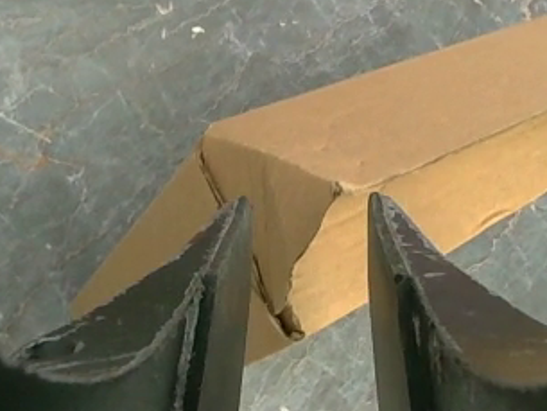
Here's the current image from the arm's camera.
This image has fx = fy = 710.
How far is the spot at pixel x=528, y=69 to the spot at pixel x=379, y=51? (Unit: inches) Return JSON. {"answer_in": 10.2}
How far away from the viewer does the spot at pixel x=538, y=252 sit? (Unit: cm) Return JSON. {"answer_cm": 50.3}
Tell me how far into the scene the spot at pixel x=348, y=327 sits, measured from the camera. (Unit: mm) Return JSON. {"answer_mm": 416}
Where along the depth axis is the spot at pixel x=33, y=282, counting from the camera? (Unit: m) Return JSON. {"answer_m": 0.350}
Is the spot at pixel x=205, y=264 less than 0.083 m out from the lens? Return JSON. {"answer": false}
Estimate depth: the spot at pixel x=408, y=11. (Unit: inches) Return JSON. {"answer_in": 21.0}
